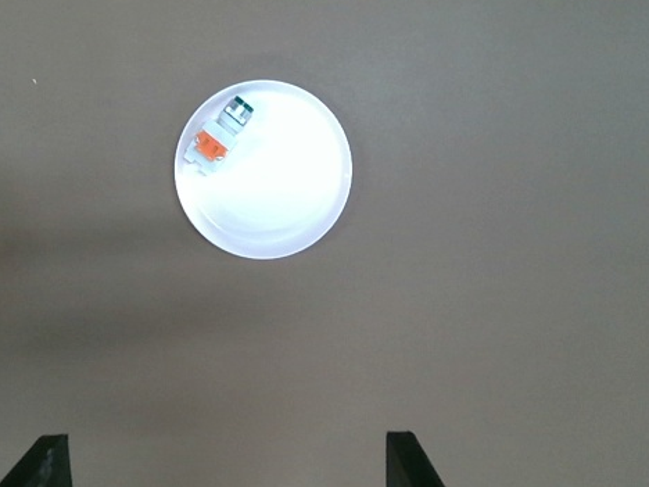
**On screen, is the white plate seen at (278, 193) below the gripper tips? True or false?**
False.

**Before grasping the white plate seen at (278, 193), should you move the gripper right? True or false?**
True

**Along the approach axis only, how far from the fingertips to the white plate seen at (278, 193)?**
I'd say 42.4 centimetres.

